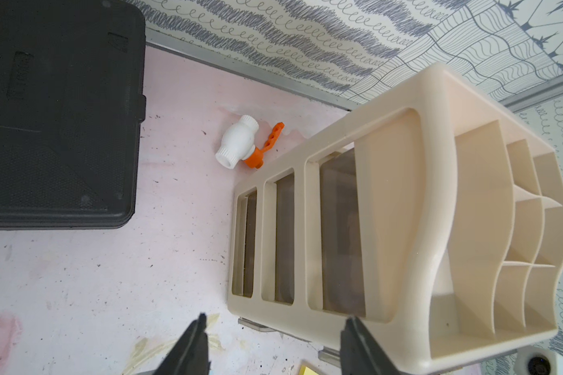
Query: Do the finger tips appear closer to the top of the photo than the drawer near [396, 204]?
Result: no
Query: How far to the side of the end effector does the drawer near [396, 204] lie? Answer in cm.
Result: right: 7.3
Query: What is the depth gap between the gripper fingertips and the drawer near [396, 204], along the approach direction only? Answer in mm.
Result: 79
